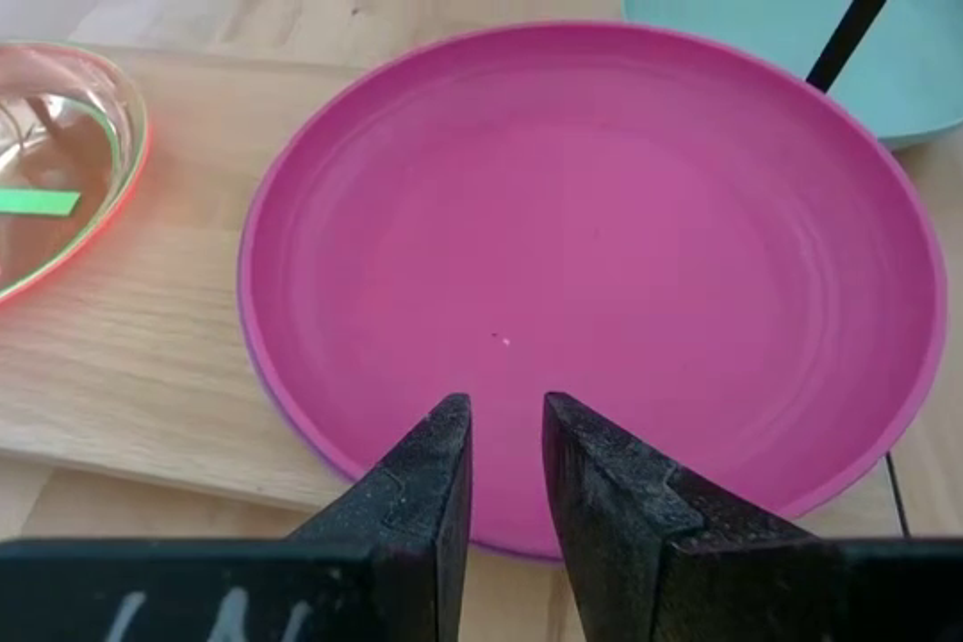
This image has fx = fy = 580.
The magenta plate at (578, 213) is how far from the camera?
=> 206 mm.
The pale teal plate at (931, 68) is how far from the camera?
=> 308 mm.
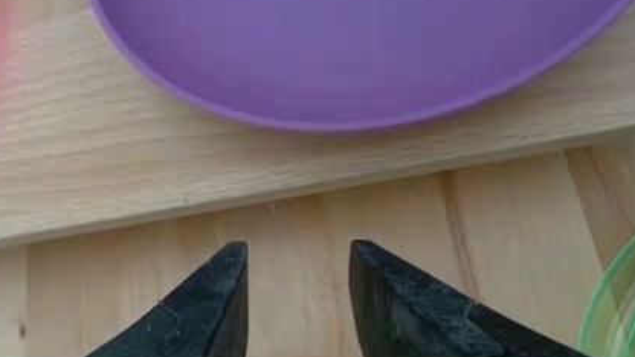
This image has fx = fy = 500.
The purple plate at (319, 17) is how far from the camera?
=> 182 mm.
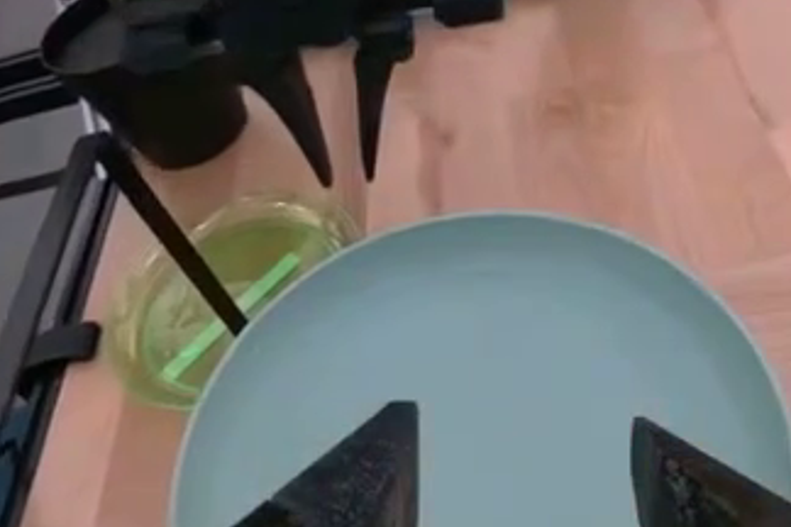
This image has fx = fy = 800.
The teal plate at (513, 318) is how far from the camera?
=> 290 mm.
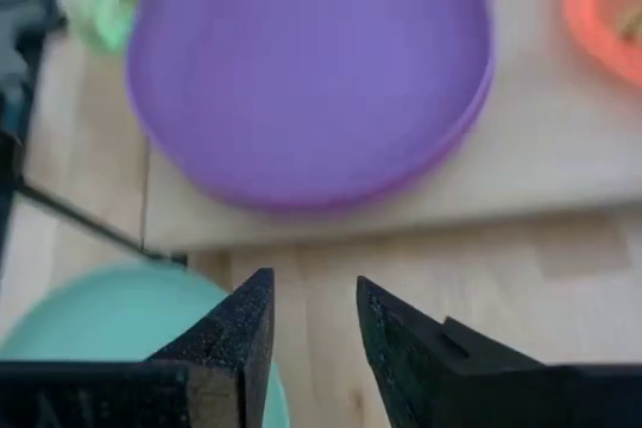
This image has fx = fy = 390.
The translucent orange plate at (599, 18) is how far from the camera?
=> 227 mm.
